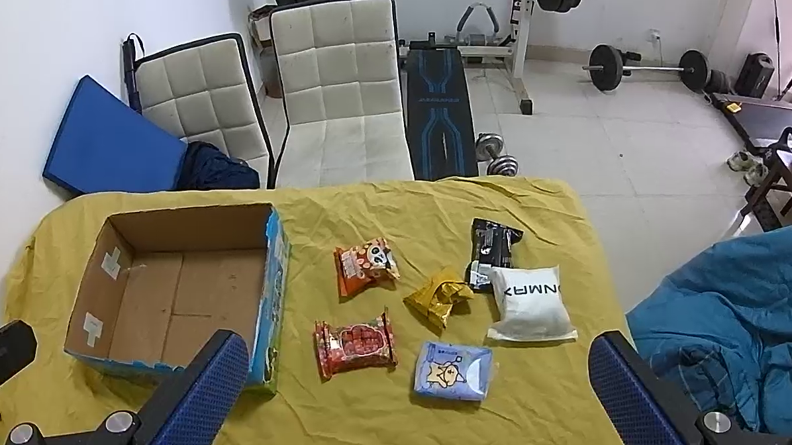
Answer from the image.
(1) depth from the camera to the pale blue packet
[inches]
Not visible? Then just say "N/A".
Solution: roughly 19.4 inches
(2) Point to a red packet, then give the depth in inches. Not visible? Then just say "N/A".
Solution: (355, 343), 20.9 inches
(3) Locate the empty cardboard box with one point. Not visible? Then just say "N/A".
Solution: (183, 290)
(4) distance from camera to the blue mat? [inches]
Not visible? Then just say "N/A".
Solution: roughly 32.2 inches
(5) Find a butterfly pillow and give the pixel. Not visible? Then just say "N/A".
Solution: N/A
